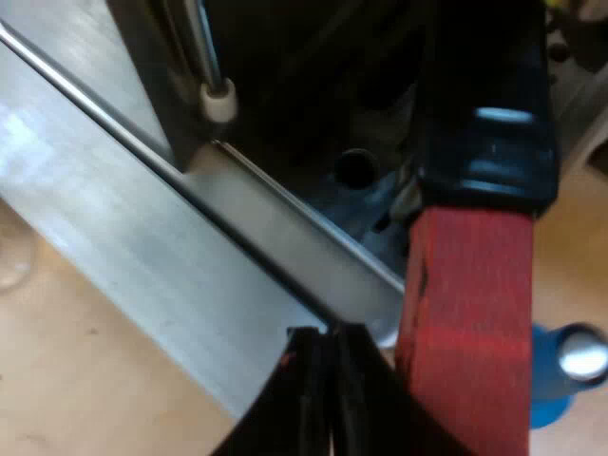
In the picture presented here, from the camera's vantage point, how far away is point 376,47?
0.273 meters

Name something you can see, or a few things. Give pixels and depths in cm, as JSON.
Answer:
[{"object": "brushed-steel espresso machine", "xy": [143, 246], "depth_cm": 24.2}]

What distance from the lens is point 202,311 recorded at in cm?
23.4

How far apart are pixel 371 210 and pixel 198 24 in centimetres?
10.4

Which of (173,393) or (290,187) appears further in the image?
(173,393)

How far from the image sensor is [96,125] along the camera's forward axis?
0.850 ft

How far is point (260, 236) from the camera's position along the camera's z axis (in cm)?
24.5

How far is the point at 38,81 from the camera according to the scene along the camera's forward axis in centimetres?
26.6

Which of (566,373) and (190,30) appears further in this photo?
(566,373)

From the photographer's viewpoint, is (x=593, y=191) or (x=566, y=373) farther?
(x=593, y=191)

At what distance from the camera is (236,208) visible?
0.248 m

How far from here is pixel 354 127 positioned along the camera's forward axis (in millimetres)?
259

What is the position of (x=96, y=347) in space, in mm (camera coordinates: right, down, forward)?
(-103, 50, 278)

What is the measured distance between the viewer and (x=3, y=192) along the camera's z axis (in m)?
0.248

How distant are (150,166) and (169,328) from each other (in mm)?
73

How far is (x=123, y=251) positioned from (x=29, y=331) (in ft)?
0.258

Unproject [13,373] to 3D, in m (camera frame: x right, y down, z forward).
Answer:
(-0.139, 0.062, 0.272)

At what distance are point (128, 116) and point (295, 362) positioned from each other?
0.622 ft
